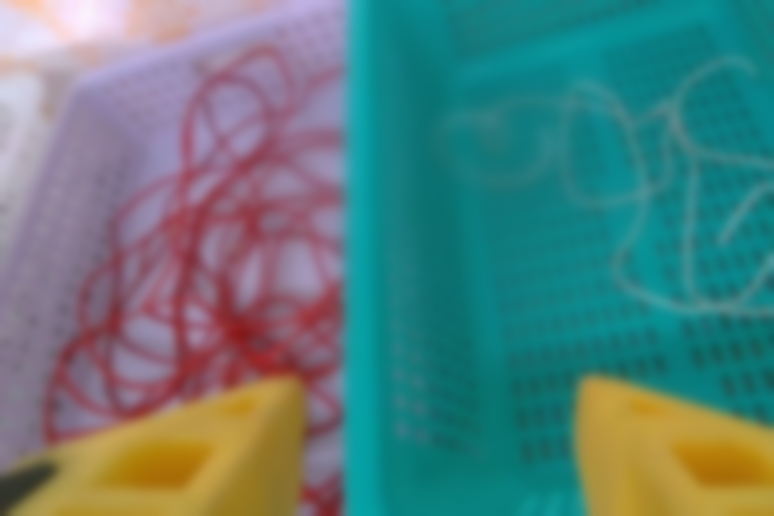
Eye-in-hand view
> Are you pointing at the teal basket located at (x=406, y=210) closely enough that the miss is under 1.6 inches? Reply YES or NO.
NO
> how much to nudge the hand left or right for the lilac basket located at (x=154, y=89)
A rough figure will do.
left by 9 inches
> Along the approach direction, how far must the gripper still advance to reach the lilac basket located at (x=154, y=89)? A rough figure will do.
14 inches
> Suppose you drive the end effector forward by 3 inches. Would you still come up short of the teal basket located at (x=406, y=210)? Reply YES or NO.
YES
